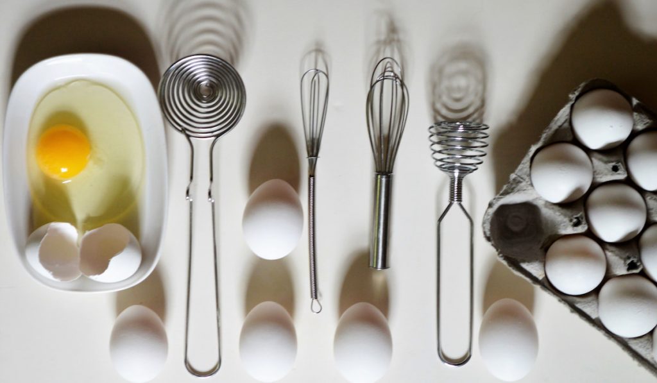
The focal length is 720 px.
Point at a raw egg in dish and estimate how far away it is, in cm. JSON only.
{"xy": [85, 158], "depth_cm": 51.4}
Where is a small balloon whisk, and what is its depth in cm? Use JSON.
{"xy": [312, 143], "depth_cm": 52.4}
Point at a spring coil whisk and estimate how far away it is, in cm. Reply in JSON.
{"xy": [457, 164], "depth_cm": 50.0}
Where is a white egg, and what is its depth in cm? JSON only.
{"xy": [273, 220], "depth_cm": 48.6}
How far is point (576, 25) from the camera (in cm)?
52.8
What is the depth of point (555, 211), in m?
0.497
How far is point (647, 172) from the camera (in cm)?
47.4
